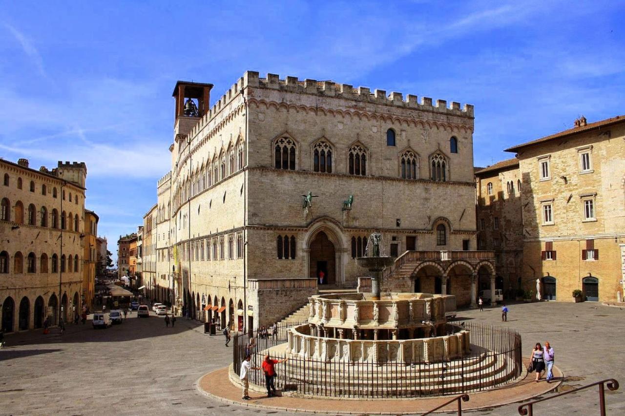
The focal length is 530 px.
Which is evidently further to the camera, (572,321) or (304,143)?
(304,143)

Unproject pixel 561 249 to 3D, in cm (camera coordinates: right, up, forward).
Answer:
(1981, -332, 4197)

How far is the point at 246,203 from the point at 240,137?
16.6ft

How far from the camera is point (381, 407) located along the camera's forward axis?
46.7 ft

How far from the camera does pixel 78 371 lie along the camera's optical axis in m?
21.7

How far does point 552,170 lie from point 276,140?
23.2 metres

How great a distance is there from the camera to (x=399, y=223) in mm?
39844

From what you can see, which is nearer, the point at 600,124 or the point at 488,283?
the point at 600,124

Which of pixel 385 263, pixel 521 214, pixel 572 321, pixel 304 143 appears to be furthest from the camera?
pixel 521 214

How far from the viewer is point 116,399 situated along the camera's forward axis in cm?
1627

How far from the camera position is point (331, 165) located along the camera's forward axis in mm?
37875

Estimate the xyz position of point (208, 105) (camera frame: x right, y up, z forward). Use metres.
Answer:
(-11.56, 11.34, 58.44)

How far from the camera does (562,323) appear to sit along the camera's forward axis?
29969mm

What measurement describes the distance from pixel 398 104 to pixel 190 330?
23.1 meters

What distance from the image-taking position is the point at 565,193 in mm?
41812

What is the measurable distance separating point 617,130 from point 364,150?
59.6 ft

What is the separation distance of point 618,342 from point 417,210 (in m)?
19.0

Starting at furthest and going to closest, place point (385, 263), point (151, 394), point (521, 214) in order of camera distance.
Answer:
point (521, 214) → point (385, 263) → point (151, 394)

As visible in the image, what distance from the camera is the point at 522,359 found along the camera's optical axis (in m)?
19.7

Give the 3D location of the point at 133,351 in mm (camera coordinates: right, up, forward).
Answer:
(-9417, -7567, 27734)

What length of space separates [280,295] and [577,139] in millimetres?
26719

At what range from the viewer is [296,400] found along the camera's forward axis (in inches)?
604

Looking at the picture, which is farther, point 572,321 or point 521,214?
point 521,214
